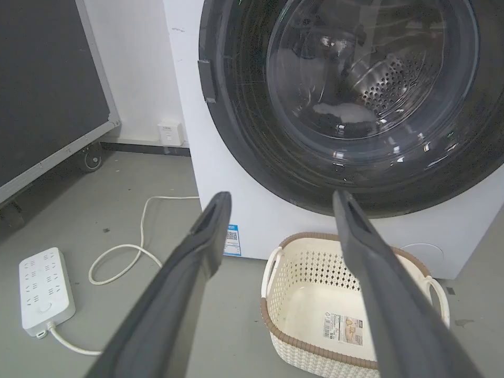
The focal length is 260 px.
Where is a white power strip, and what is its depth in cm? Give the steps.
Position in the image: (48, 305)
Opposite edges: (20, 298), (70, 287)
Span in the image = √((70 - 20)² + (298 - 287)²) = 51 px
Real span ≈ 11.4 cm
Depth = focal length · real span / span in the image = 260 · 11.4 / 51 = 58.1 cm
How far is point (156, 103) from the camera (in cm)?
107.4
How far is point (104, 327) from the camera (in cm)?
54.6
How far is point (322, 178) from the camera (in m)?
0.468
